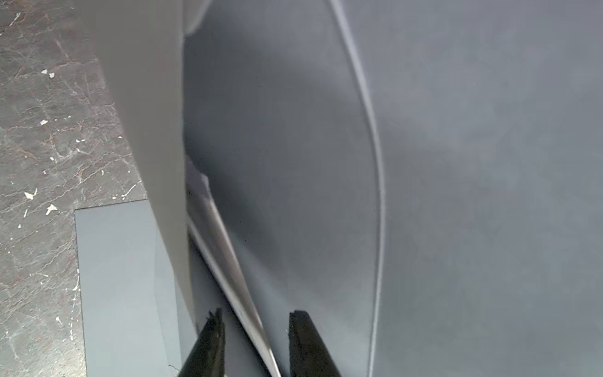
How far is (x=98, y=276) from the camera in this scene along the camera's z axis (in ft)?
1.111

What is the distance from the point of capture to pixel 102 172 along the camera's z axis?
0.341 meters

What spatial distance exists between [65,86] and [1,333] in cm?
24.9

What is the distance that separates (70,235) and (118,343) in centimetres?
13.6

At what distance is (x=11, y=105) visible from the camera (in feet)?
0.905

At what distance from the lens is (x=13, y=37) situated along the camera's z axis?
0.902 ft

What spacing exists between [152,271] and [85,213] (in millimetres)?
109

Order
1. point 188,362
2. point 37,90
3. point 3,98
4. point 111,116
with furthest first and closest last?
1. point 111,116
2. point 37,90
3. point 3,98
4. point 188,362

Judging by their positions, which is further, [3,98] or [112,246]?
[112,246]

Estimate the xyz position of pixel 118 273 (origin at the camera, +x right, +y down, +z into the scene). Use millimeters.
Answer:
(-223, 96, 355)

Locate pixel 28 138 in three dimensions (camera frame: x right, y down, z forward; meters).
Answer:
(-0.293, -0.050, 0.287)

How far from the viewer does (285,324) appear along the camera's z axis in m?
0.160

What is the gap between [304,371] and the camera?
0.250 ft

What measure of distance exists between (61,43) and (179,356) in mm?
399

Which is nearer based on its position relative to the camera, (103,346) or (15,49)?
(15,49)

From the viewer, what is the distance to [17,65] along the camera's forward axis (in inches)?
10.98

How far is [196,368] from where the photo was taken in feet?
0.237

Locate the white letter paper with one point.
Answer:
(227, 249)
